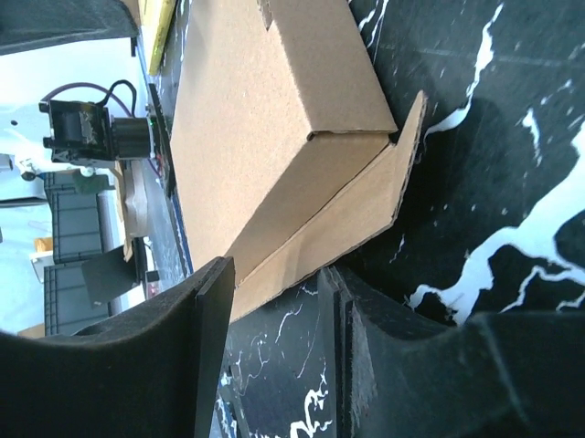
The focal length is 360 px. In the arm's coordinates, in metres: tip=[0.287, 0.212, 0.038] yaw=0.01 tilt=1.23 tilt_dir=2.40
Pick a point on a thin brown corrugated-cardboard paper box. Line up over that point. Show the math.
Thin brown corrugated-cardboard paper box: at (283, 116)
Spot straight below the gripper: (300, 259)
Offset right in the image: about 0.032 m (measured in the arm's xy plane; from this camera angle, the point appears left of the landing spot)
Offset up in the image: about 0.055 m
Image right, in the arm's axes = (cos(yaw), sin(yaw)) = (cos(0.01), sin(0.01)) = (1.000, 0.010)
Image up, in the arm's axes = (-sin(yaw), cos(yaw)) = (-0.010, 1.000)
Move = offset right * image right + offset up * image up = 0.032 * (1.000, 0.010) + 0.055 * (-0.010, 1.000) = (0.031, 0.055) m
Target = tip + move = (0.287, 0.212) + (0.031, 0.055) = (0.318, 0.267) m
Length of the move = sqrt(0.031^2 + 0.055^2) = 0.063 m
Lined up to begin with (within 0.02 m)? 0.063 >= 0.02, so no
